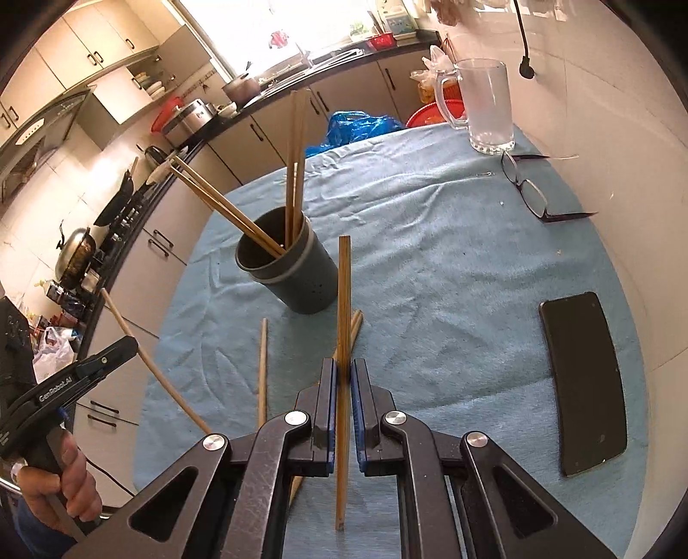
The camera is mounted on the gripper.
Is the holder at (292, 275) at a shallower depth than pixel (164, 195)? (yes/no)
yes

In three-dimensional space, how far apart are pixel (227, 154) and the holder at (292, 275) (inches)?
About 61.4 inches apart.

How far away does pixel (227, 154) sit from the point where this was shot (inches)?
The camera is 53.7 inches from pixel (227, 154).

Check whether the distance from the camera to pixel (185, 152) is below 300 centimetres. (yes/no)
yes

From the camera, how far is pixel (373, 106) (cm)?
Roughly 109.6 centimetres.

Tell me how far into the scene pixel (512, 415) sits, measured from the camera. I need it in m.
Approximately 0.167 metres.

